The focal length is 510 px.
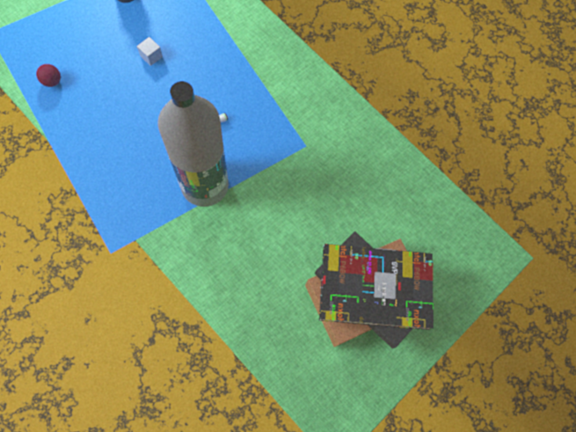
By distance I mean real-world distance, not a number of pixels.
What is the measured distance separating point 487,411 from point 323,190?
1.11 m

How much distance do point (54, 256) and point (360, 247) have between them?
4.120ft

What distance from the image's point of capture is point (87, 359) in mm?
1599

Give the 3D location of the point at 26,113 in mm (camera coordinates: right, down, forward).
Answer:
(-495, -193, 976)

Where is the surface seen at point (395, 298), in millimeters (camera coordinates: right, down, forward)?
(169, 130, 799)

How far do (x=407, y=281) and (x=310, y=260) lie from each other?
185 mm

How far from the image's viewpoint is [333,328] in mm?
825

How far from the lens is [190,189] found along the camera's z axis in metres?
0.86

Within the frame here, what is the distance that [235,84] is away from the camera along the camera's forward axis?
40.31 inches

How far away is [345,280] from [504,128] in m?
1.45

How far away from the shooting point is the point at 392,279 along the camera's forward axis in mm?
809

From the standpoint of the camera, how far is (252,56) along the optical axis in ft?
3.44

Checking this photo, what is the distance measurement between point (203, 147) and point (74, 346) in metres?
1.17

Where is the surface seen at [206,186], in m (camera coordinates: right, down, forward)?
(-0.135, -0.049, 0.848)

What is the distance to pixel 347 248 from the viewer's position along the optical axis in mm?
821

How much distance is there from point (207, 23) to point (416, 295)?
69.4cm

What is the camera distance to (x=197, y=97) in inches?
27.35

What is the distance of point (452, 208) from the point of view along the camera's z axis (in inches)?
38.04
